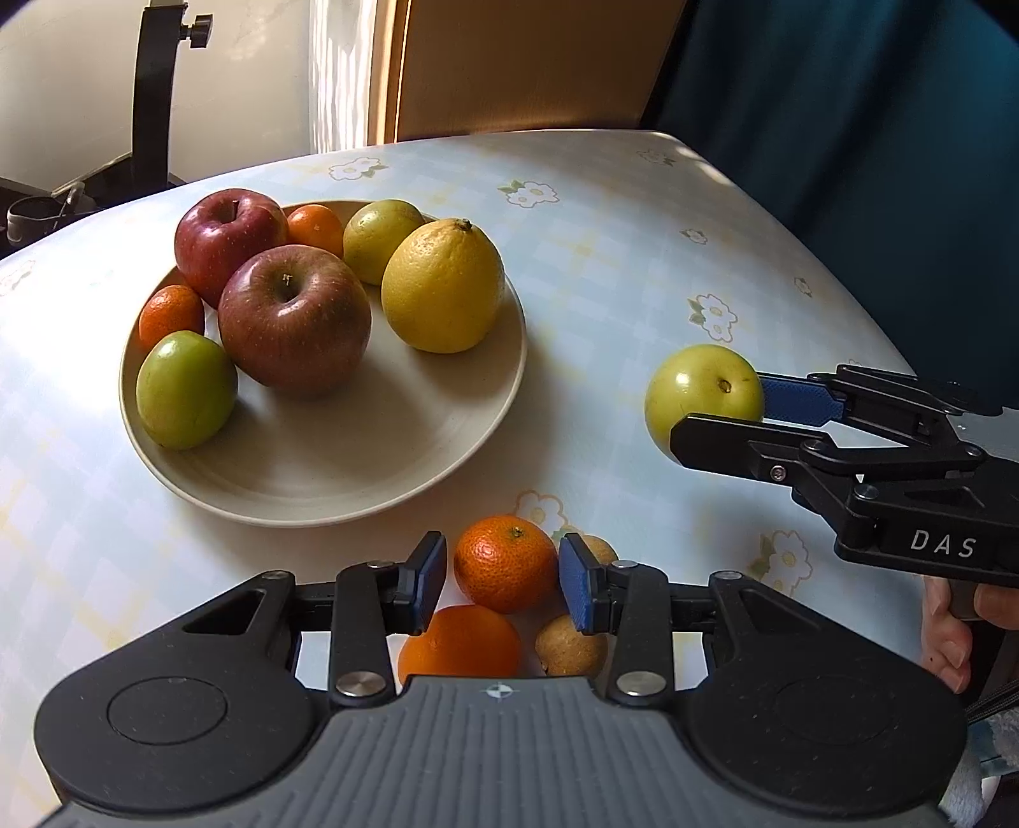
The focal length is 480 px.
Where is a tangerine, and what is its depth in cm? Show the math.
Position in the image: (507, 564)
Edges: (502, 514), (509, 614)
Size in pixels = sqrt((509 - 502)^2 + (614 - 514)^2) = 100 px
Actual size ≈ 3.4 cm
Distance = focal length * actual size / size in pixels = 480 * 3.4 / 100 = 16.3 cm
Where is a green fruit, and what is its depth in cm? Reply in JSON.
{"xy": [701, 389], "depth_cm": 15.5}
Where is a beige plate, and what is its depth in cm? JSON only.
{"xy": [306, 504], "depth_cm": 17.5}
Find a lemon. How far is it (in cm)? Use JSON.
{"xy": [443, 287], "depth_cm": 18.8}
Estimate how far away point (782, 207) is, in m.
0.456
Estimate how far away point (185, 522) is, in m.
0.167
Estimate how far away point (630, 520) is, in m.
0.208
